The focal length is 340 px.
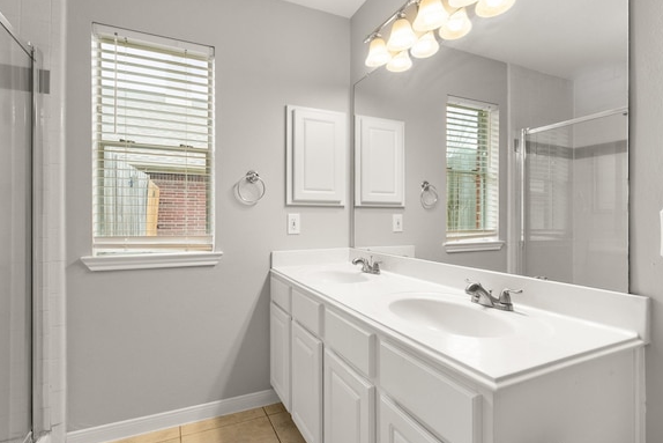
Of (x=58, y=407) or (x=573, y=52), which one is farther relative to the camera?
(x=58, y=407)

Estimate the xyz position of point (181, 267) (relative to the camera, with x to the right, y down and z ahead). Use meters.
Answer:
(-0.82, 0.25, 1.82)

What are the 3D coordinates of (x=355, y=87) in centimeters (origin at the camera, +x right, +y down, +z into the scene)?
(15, -88, 219)

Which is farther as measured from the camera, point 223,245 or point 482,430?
point 223,245

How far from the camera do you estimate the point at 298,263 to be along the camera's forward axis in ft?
6.80

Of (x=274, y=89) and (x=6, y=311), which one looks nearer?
(x=6, y=311)

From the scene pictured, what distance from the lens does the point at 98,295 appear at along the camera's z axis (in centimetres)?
166

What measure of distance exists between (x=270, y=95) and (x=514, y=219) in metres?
1.49

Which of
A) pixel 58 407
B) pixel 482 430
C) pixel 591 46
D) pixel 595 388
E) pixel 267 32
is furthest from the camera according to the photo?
pixel 267 32

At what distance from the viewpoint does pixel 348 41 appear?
224 centimetres

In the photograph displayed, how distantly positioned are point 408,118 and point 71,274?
6.10 ft

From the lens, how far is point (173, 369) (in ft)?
5.97

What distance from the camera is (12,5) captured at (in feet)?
4.83

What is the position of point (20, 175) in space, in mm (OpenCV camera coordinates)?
(-1333, -199, 1408)

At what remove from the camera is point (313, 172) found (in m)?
2.09

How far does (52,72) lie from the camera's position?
1.52 meters

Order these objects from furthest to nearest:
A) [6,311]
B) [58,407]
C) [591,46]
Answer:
[58,407]
[6,311]
[591,46]

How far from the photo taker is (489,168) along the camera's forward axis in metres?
1.37

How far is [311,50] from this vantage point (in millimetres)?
2127

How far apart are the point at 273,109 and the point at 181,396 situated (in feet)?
5.61

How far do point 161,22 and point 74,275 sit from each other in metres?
1.37

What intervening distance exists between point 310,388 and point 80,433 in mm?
1200

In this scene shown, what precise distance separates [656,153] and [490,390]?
0.77m
